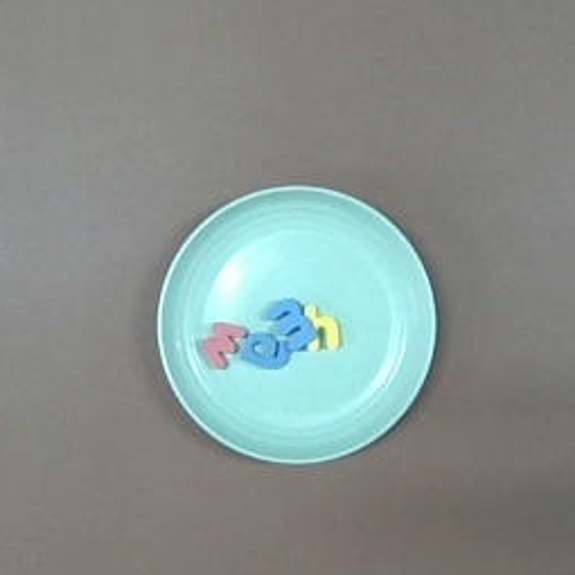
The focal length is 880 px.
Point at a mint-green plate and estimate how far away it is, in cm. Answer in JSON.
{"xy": [310, 244], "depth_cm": 64.3}
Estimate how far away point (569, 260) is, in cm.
65.0
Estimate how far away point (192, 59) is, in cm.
63.8
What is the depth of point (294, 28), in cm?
63.6
